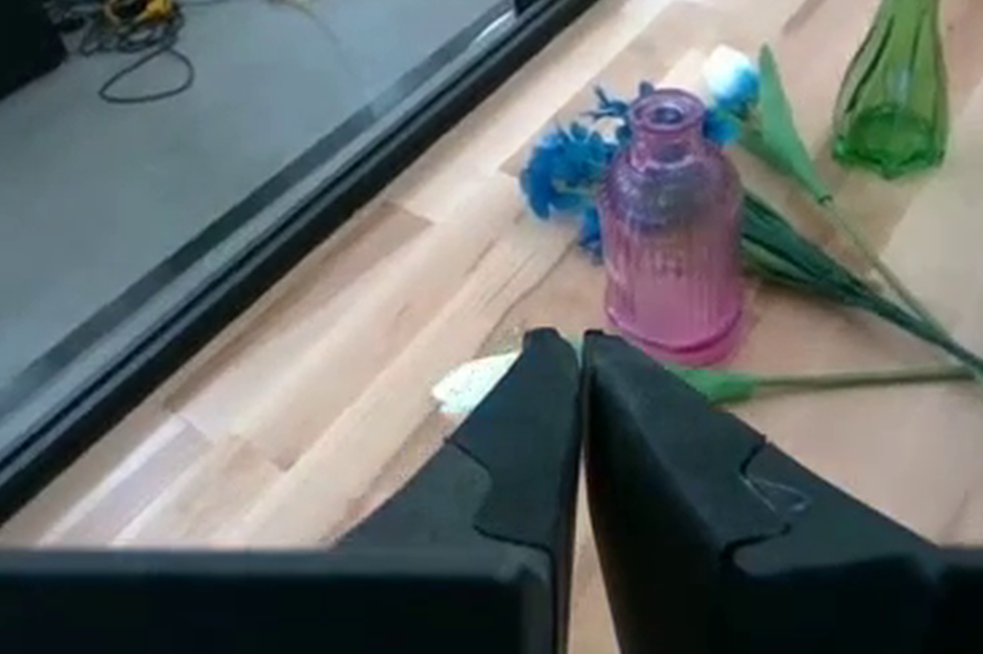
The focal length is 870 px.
Relative to my fingertips, how far to the side is the purple vase at 670,223?
=> Compared with the fingertips, the purple vase at 670,223 sits off to the side by 58 mm to the right.
tcp to the purple vase at 670,223 along the approach axis, how far
=> Counting only the direction the gripper points, the purple vase at 670,223 is ahead of the jaw tips by 233 mm.
